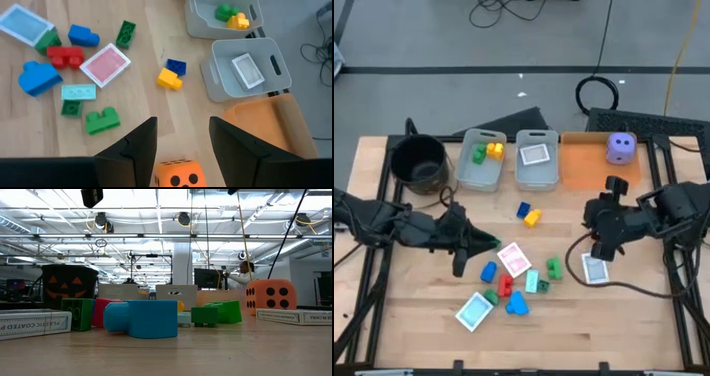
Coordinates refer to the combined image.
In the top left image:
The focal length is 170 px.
What's the forward offset of the pale teal plate located at (x=78, y=92) from the fingertips along the tool axis (centimetres)? Roughly is fine. Leave out the unit.
23
What does the arm have to do, in the gripper's frame, to bring its fingertips to the red block located at (x=65, y=56) (centimetres)? Roughly is fine.
left by 22; up by 1; forward by 25
how much do we shift the wrist sideways to center the fingers on the pale teal plate located at (x=78, y=92)
(Unit: centimetres) Roughly is fine.
left by 19
tool tip to the green block located at (x=103, y=120), distance please
(Unit: centimetres) Roughly is fine. Leave out the unit.
25
The blue block located at (x=38, y=78) sideways from the fingers: how far (centimetres)? Roughly is fine.
left by 25
If the gripper moves 49 cm in the direction it points, is it still short of the blue block located at (x=38, y=78), or not? True or false?
false
